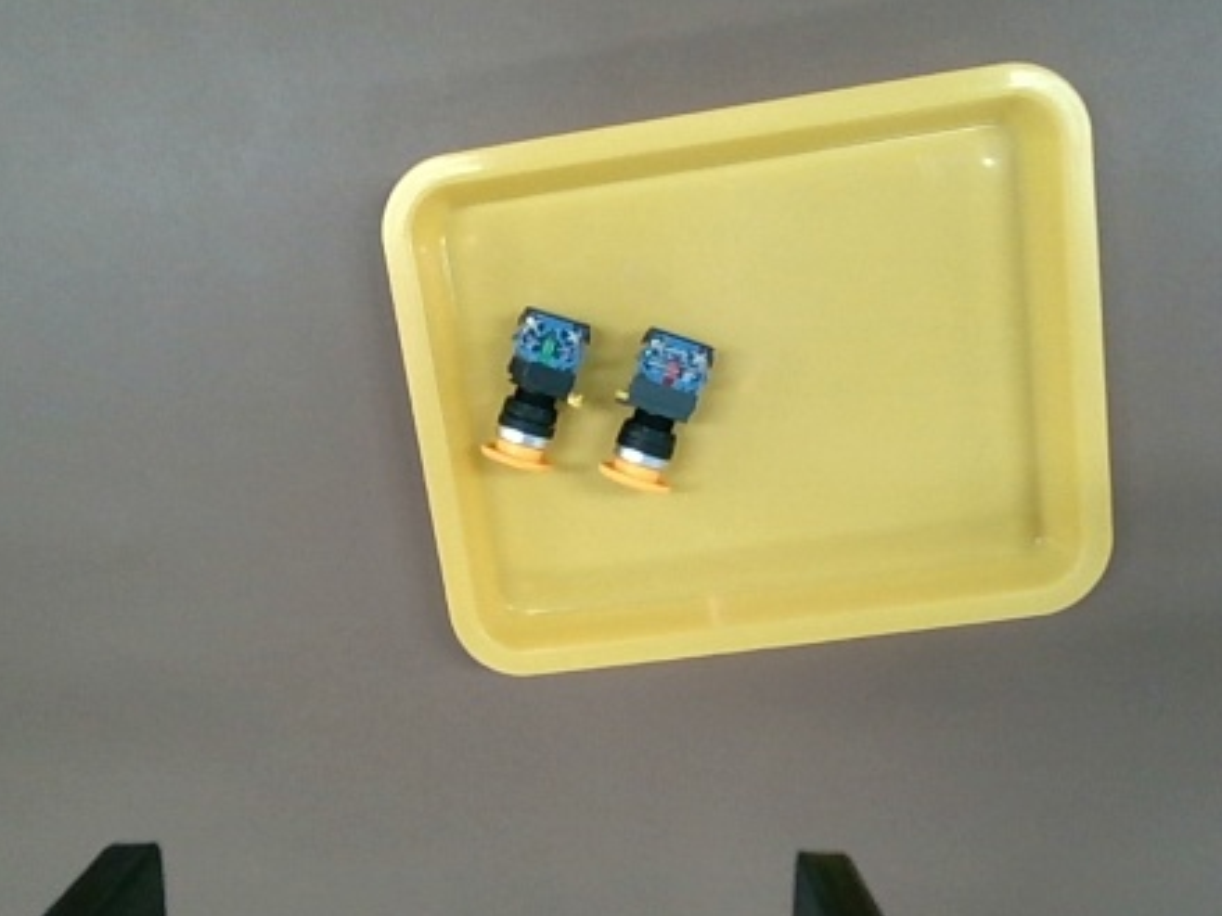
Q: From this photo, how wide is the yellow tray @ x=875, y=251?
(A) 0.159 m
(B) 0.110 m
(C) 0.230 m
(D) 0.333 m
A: (D) 0.333 m
